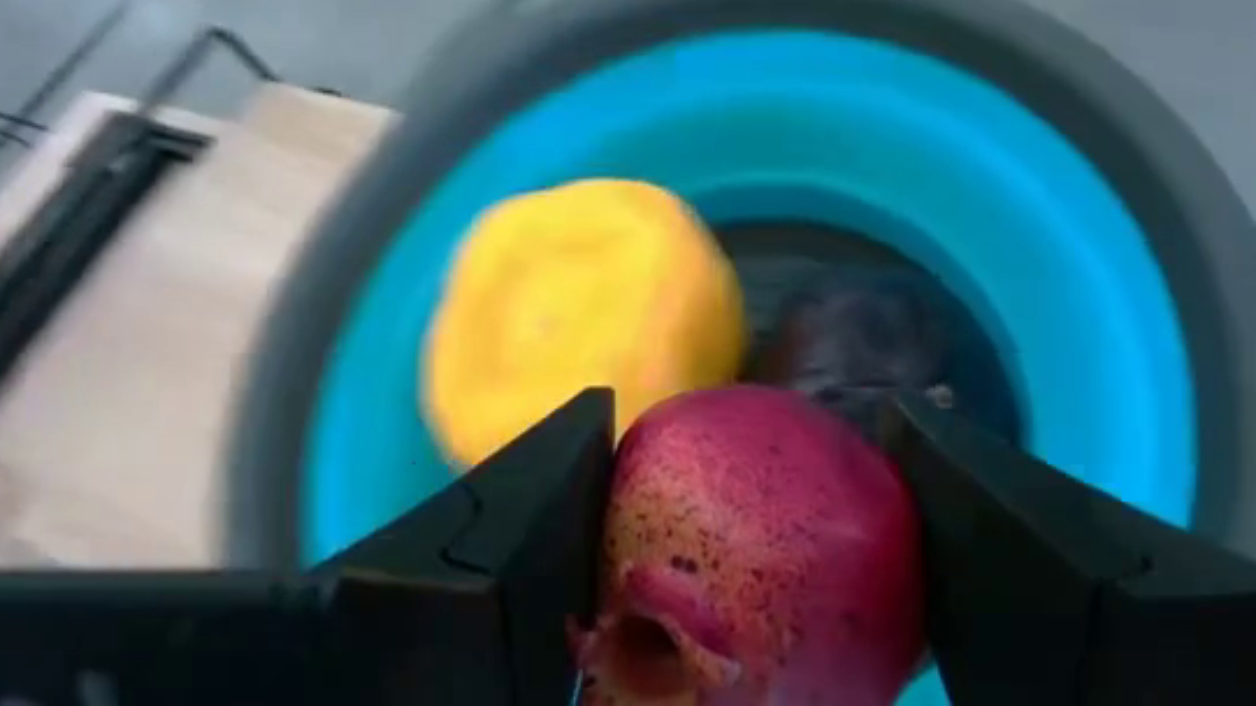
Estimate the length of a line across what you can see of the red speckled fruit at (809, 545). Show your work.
Physical size ≈ 3.6 cm
Opposite edges: (604, 545), (920, 545)
Size in the image = 920 - 604 = 316 px
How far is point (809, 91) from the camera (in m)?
0.183
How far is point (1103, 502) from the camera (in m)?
0.071
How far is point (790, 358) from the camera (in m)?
0.158
